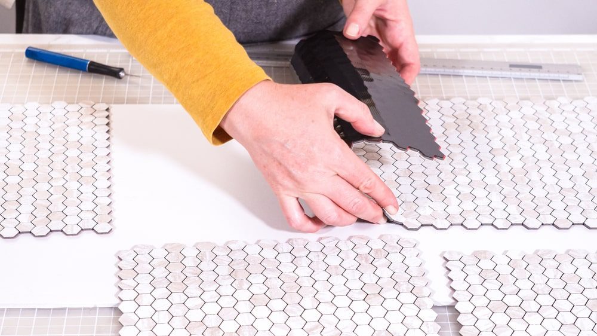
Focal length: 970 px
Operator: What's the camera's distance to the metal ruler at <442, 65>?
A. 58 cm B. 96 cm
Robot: B
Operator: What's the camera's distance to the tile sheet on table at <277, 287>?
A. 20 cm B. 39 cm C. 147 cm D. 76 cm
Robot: D
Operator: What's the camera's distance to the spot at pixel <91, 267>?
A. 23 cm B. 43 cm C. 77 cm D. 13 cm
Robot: C
